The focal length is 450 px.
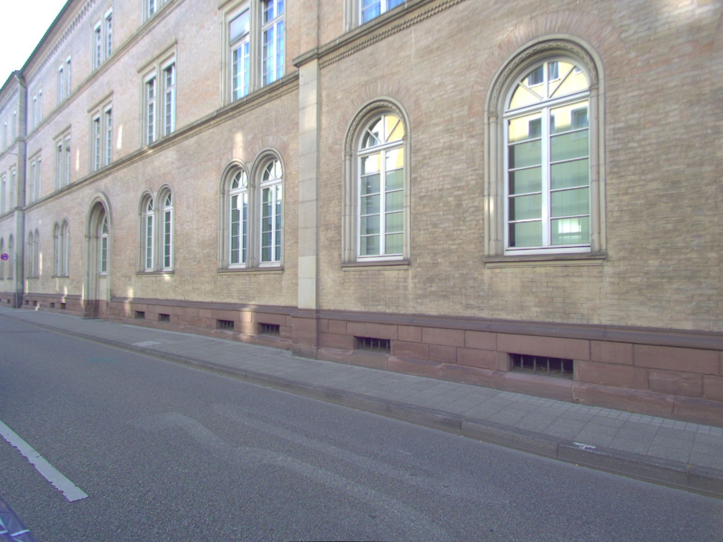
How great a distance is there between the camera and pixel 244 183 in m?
11.6

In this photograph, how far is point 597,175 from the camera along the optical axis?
561 centimetres

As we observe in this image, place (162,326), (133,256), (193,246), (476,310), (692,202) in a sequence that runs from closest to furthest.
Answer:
(692,202)
(476,310)
(193,246)
(162,326)
(133,256)

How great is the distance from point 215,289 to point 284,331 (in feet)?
10.3

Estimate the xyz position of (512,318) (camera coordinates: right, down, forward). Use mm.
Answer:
(2063, 632, 6292)

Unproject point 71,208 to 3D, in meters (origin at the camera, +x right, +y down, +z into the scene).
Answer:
(-13.58, -2.82, 20.49)

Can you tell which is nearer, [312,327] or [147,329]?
[312,327]

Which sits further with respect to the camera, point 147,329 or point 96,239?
point 96,239

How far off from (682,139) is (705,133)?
20 centimetres

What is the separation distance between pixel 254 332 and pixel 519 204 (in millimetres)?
6614

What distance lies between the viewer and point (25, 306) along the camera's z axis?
84.9 ft

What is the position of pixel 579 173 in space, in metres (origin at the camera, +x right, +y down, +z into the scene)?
(3.04, -1.32, 6.45)

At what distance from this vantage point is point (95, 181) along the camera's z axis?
18.4m

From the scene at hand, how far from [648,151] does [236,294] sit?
8972mm

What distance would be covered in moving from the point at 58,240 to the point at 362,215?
20.1 meters

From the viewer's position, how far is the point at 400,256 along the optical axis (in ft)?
25.8

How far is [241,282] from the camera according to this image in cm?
1117

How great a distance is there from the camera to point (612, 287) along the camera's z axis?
18.0 feet

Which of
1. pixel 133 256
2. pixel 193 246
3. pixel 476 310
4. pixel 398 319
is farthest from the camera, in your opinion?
pixel 133 256

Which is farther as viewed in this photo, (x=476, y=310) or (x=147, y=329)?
(x=147, y=329)

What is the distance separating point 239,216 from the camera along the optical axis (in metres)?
11.5

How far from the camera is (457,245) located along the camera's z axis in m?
6.83

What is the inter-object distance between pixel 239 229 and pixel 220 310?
2.11m
